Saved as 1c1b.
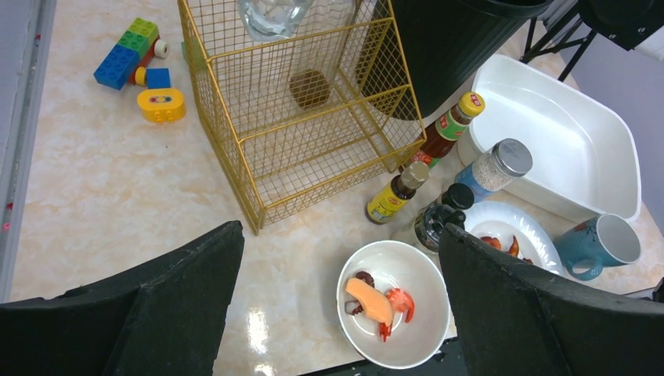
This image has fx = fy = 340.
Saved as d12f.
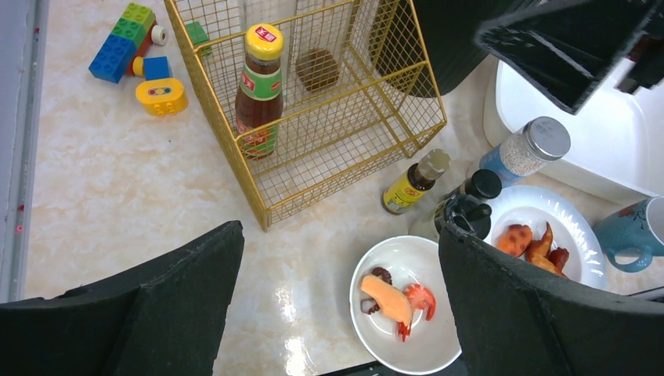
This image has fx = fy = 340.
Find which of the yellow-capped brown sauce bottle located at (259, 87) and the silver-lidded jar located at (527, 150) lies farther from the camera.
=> Farther: the silver-lidded jar
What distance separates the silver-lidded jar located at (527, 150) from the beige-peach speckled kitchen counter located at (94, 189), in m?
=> It's about 0.561 m.
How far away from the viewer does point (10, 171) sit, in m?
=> Somewhere near 0.443 m.
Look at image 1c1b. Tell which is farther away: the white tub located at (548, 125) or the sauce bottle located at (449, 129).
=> The more distant is the white tub.
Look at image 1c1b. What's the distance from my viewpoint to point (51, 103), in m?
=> 0.484 m or so.
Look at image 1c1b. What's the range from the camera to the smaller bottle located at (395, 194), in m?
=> About 0.454 m from the camera.
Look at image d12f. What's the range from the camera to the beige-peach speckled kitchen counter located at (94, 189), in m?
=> 0.441 m.
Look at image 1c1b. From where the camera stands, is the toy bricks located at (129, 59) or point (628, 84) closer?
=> The nearer one is the toy bricks located at (129, 59).
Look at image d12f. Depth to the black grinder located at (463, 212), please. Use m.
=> About 0.398 m from the camera.
